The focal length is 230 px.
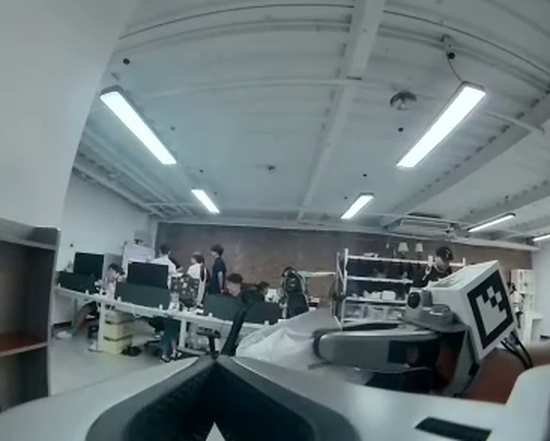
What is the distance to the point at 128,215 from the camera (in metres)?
4.262

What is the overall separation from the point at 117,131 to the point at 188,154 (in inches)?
40.92

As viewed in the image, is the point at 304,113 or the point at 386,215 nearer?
the point at 304,113

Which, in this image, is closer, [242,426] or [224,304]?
[242,426]

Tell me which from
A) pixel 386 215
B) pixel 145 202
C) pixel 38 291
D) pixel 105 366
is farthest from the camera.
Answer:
pixel 386 215

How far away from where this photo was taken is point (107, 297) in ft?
7.434

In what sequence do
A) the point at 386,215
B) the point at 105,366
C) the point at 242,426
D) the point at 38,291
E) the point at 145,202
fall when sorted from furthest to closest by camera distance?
the point at 386,215 → the point at 145,202 → the point at 105,366 → the point at 38,291 → the point at 242,426

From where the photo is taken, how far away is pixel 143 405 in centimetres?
4.7

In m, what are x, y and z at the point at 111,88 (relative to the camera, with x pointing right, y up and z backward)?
(-1.106, 1.015, -1.250)

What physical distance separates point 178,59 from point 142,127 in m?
0.661

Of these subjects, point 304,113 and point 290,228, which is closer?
point 304,113

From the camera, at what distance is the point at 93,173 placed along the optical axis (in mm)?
3025

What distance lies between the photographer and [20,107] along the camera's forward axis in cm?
35.6

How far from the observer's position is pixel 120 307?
2.197 metres

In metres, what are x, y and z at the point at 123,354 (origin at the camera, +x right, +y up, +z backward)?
(-1.931, -1.813, -2.248)

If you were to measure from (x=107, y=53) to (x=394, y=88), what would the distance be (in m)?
2.043

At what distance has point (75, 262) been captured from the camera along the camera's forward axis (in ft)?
8.147

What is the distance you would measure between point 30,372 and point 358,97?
110.63 inches

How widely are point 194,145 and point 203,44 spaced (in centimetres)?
155.5

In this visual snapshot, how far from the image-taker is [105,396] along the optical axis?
4.7 cm

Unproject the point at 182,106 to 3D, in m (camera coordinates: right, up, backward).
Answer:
(-0.902, 1.227, -2.119)

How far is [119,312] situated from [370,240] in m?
4.990

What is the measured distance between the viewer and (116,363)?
1951mm
